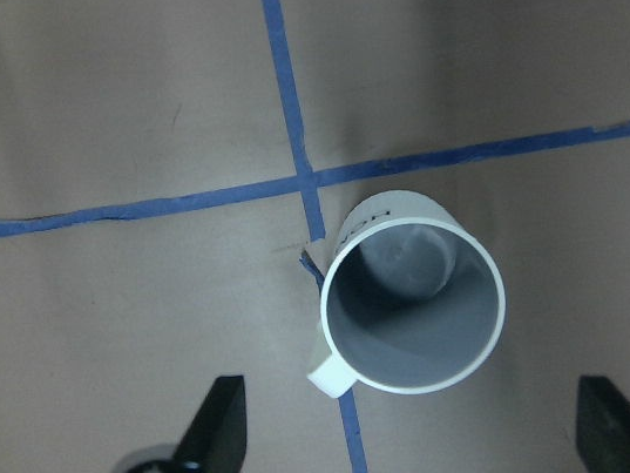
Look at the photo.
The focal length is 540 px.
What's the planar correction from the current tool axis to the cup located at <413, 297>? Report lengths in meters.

right 0.016 meters and down 0.029 meters

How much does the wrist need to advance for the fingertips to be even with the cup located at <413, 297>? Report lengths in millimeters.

around 182 millimeters

